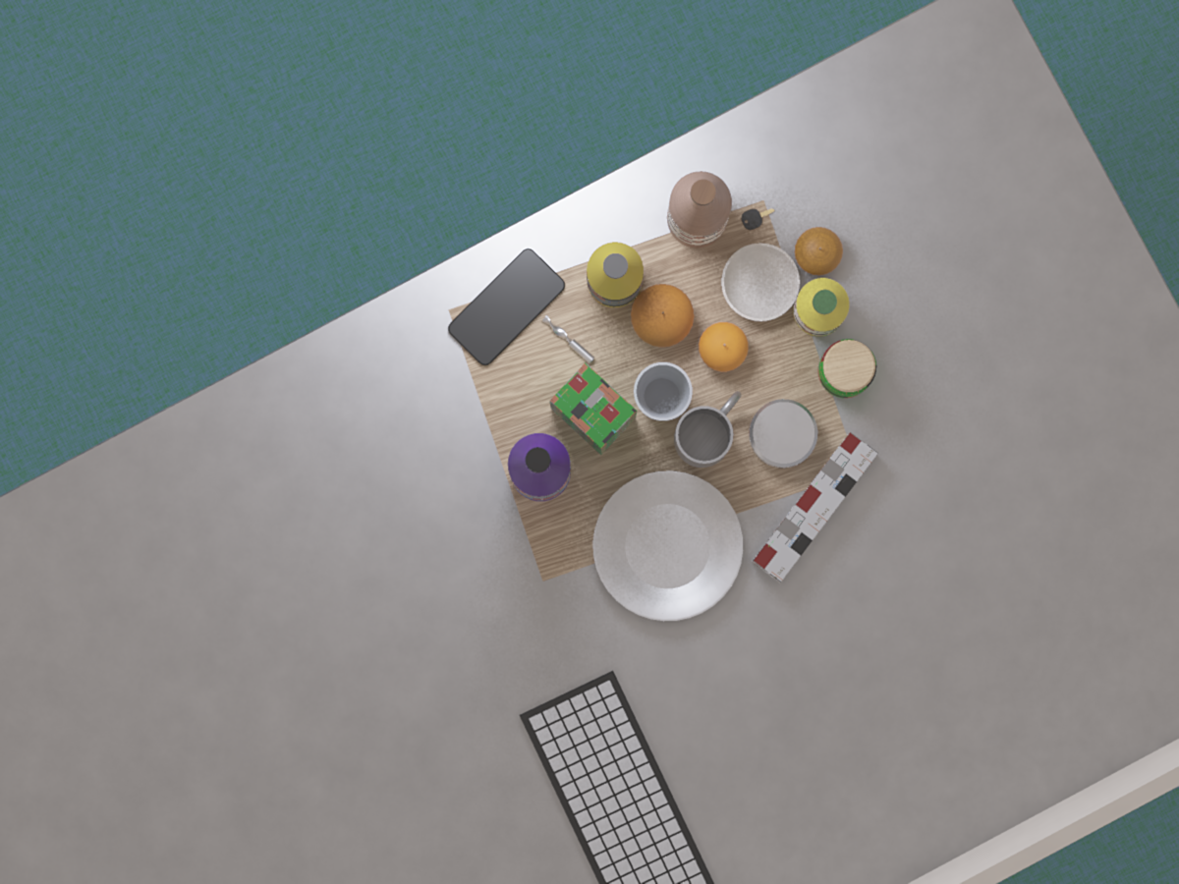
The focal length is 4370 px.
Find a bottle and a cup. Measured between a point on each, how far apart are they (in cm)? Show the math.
Bottle: pixel (539, 467), depth: about 517.7 cm
Cup: pixel (662, 391), depth: about 547.9 cm
Difference across the image: about 17.7 cm
Depth difference = 547.9 - 517.7 = 30.2 cm
Distance = sqrt(difference across the image^2 + depth difference^2) = sqrt(17.7^2 + 30.2^2) = 35.0 cm
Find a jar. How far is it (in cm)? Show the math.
Location: (847, 368)
Edges: (826, 389), (868, 347)
Apparent size = sqrt((868 - 826)^2 + (389 - 347)^2) = 59 px
Real size: about 7.4 cm
Depth = focal length * real size / apparent size = 4370 * 7.4 / 59 = 548.1 cm
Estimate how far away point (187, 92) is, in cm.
629.4
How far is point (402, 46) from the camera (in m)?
6.298
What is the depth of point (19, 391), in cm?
627.1
